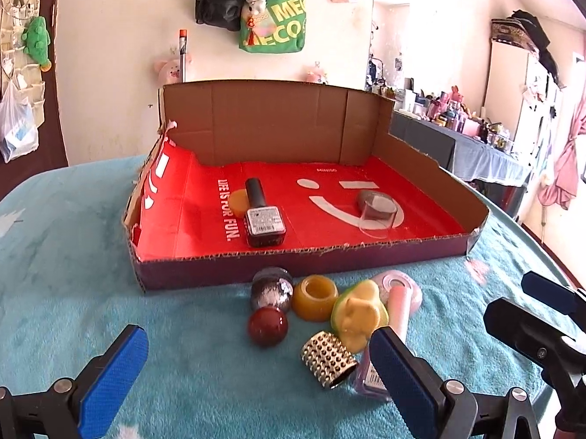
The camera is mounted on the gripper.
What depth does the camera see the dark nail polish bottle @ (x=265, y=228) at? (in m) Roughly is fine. 0.24 m
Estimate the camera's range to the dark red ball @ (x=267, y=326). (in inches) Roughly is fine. 6 in
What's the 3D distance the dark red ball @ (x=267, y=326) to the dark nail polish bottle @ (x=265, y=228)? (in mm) 100 mm
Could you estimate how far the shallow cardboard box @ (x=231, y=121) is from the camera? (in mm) 364 mm
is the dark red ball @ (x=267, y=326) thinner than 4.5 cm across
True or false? true
